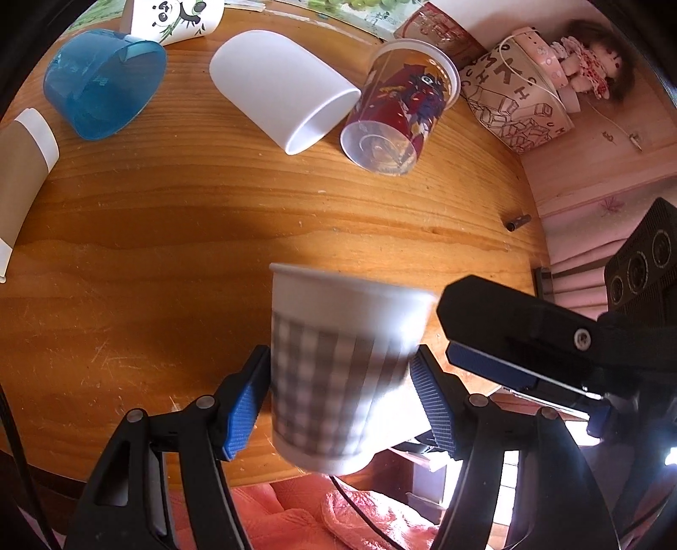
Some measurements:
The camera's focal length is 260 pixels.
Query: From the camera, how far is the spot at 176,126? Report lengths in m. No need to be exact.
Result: 0.12 metres
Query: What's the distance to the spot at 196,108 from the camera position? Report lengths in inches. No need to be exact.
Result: 5 inches
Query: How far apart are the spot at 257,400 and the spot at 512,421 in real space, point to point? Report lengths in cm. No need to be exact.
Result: 9 centimetres
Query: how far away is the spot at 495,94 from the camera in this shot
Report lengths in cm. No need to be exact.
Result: 29 centimetres
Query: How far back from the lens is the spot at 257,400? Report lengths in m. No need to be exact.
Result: 0.09 metres
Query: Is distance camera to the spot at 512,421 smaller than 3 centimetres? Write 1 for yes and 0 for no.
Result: 0
